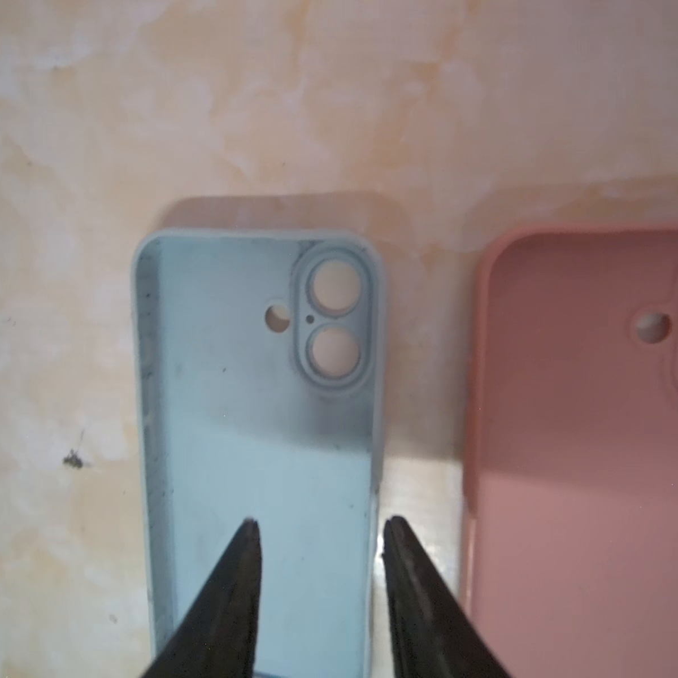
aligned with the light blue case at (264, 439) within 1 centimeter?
No
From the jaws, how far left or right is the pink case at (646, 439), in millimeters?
right by 82
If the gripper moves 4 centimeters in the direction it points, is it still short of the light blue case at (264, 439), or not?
No
